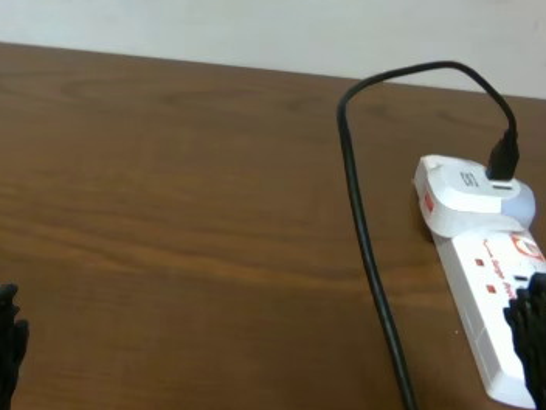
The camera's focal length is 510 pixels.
Fingertips to the white adapter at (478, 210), what's the distance?
Answer: 27.3 cm
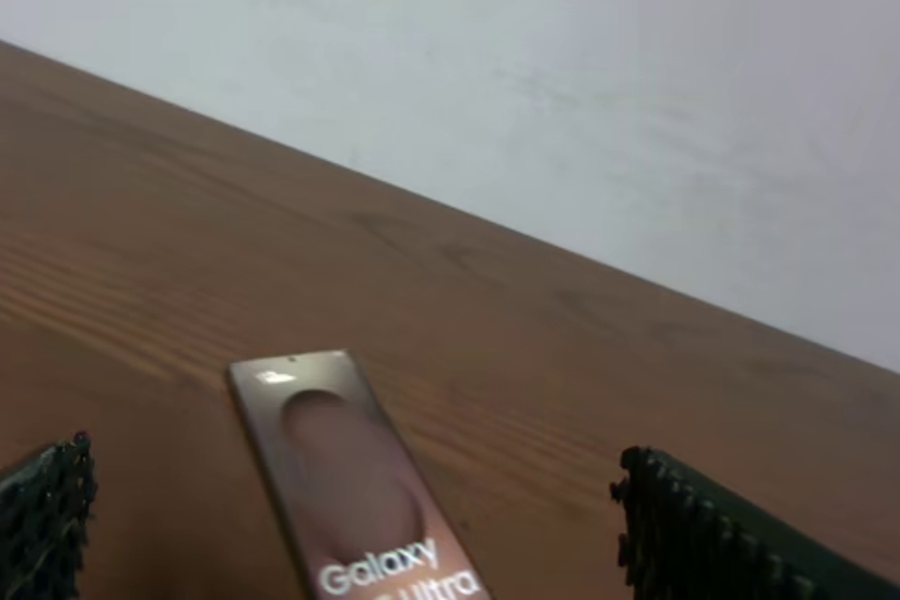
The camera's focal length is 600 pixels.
Fingertips to the phone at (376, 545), what's the distance?
Answer: 19.2 cm
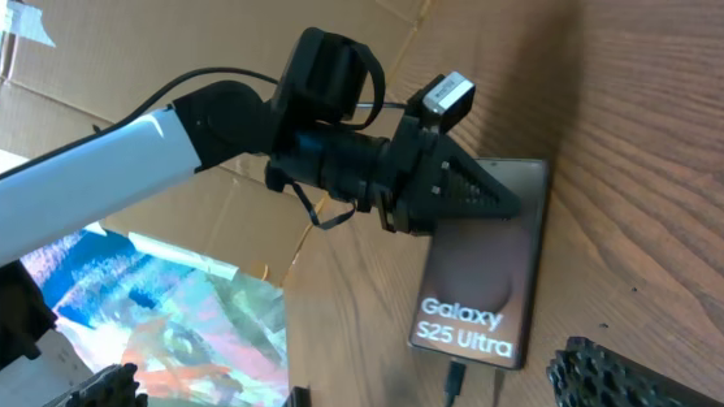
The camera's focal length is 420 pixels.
Fingertips to the phone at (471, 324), what's the distance?
Answer: 23.9 cm
